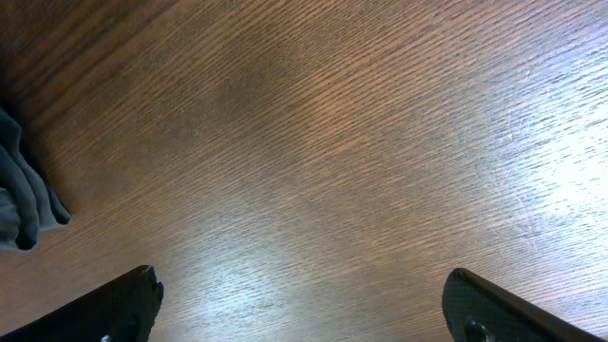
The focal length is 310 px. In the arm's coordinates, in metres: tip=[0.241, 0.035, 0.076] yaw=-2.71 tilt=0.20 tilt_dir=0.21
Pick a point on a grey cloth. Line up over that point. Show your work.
Grey cloth: pixel (34, 213)
Where the gripper would land: (332, 172)
Error right in the picture ≈ -0.216 m
Error up in the picture ≈ -0.047 m
Picture right, in the arm's axes = (cos(yaw), sin(yaw)) = (cos(-2.71), sin(-2.71)) = (-0.908, -0.418)
Picture up, in the arm's axes = (-sin(yaw), cos(yaw)) = (0.418, -0.908)
Move = error right × picture right + error up × picture up = -0.216 × (-0.908, -0.418) + (-0.047) × (0.418, -0.908) = (0.176, 0.133) m
Goal = tip + move = (0.241, 0.035) + (0.176, 0.133) = (0.417, 0.168) m
Length of the move = √(0.176² + 0.133²) = 0.221 m
Lined up before moving (within 0.02 m)? 0.221 ≥ 0.02, so no
